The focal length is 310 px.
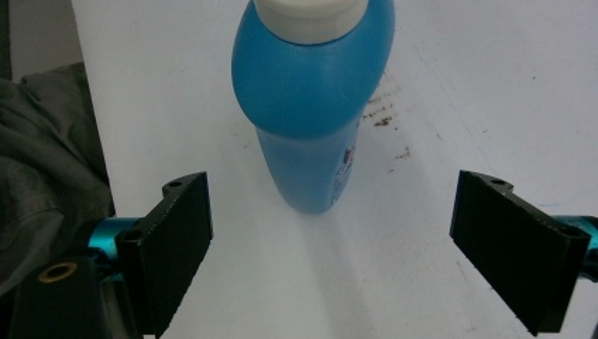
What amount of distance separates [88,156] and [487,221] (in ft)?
1.223

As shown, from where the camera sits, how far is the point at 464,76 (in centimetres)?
27.4

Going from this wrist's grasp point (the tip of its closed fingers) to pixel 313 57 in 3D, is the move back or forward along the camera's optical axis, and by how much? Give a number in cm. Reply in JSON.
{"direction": "back", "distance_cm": 2.6}

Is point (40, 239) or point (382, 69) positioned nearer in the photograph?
point (382, 69)

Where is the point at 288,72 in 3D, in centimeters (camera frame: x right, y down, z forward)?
(-0.3, -2.8, 8.9)

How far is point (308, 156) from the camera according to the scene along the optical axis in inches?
4.69

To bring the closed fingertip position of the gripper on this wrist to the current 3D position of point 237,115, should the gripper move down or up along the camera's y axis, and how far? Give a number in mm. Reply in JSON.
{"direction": "up", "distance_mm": 55}

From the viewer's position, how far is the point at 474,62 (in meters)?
0.278

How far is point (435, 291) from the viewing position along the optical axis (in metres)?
0.226

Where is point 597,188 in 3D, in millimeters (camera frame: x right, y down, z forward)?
(235, 15, 240)

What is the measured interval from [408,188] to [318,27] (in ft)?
0.646

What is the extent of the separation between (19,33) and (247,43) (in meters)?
1.787

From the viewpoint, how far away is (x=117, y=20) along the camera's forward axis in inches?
12.50

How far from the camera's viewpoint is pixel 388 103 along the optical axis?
27.1cm

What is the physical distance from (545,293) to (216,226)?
0.720 feet

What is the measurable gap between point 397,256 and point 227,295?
0.133m

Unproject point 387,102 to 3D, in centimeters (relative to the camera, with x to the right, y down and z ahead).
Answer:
(7.8, -5.9, 27.1)

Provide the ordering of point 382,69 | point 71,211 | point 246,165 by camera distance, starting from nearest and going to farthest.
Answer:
point 382,69
point 246,165
point 71,211

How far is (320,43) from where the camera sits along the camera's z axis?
0.274 feet

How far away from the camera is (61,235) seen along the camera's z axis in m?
0.288

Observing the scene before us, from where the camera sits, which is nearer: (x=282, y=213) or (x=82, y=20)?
(x=282, y=213)

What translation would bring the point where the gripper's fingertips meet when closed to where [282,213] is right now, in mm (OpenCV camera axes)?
(-22, 30, 136)

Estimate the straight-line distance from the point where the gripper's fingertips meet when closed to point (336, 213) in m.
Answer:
0.139

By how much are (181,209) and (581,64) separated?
357 mm

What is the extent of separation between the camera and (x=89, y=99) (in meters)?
0.338

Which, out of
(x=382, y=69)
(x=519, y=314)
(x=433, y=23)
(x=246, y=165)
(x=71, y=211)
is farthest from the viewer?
(x=71, y=211)

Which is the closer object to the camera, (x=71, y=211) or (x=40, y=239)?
(x=40, y=239)
